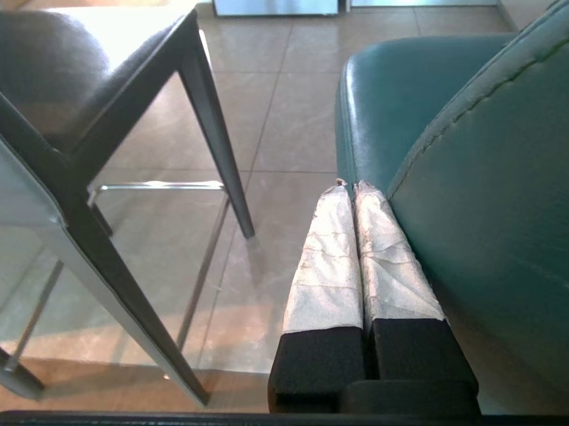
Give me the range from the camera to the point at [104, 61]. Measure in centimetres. The z-distance from the camera to the point at [104, 61] is 51.1cm.
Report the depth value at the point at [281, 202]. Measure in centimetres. In this image, the depth of the point at [281, 202] is roughly 114.4cm.
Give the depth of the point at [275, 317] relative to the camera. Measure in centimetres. The distance between the lens and the point at [275, 317] is 89.8cm.
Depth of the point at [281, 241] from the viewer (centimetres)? Relative to the camera, the point at [281, 241] sits at a depth of 104.5cm.
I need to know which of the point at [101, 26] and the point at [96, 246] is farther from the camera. Of the point at [101, 26] and the point at [96, 246], the more remote from the camera is the point at [101, 26].
